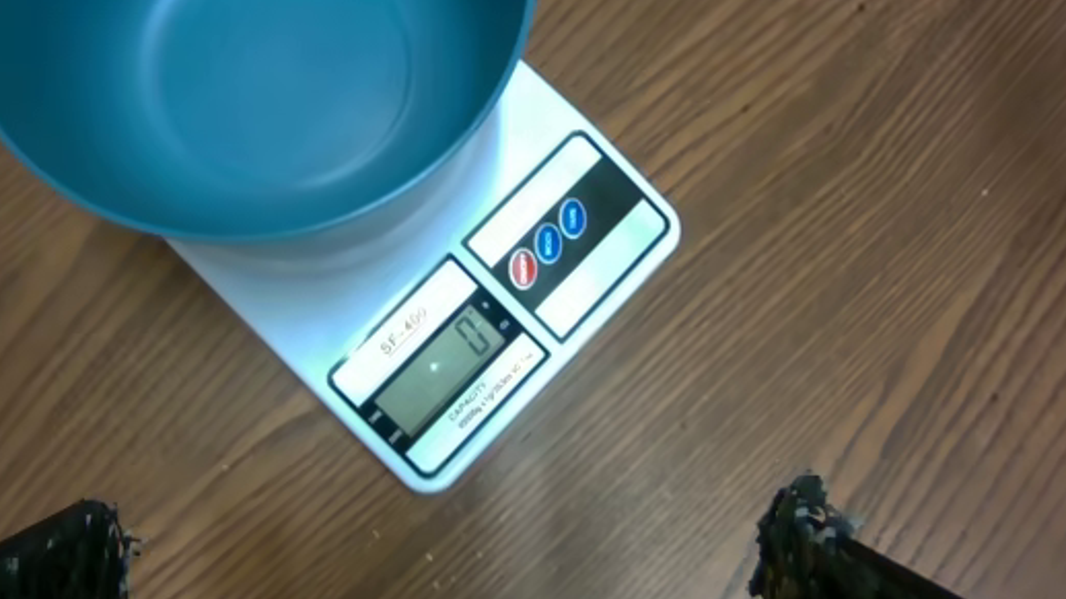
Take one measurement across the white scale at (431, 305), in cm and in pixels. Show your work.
True span ~ 15.1 cm
Edges: (299, 374), (569, 103)
Span in pixels = sqrt((569 - 299)**2 + (374 - 103)**2) = 383 px
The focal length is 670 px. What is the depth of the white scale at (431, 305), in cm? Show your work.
Depth = focal length * true span / span in pixels = 670 * 15.1 / 383 = 26.4 cm
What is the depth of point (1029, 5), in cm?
30.6
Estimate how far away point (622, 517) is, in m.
0.265
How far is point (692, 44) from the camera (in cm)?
29.9
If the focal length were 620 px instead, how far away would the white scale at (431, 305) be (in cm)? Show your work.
Depth = focal length * true span / span in pixels = 620 * 15.1 / 383 = 24.4 cm
